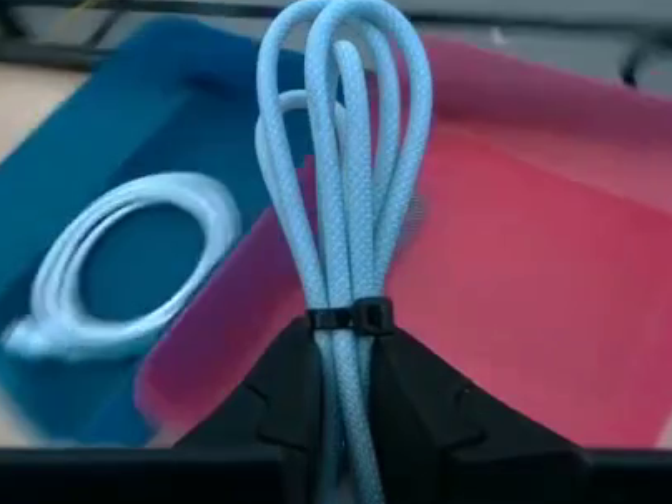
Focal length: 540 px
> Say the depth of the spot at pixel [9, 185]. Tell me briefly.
0.330 m.
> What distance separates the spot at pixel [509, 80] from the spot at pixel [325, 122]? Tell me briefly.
About 0.251 m, straight-line.
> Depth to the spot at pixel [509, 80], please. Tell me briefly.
About 0.316 m from the camera.
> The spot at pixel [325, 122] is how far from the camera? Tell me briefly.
Somewhere near 0.098 m.
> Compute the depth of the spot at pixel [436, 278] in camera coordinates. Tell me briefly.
About 0.310 m.
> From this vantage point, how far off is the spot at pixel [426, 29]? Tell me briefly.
1.651 m from the camera.
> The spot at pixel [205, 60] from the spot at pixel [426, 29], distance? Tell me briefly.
About 1.431 m.
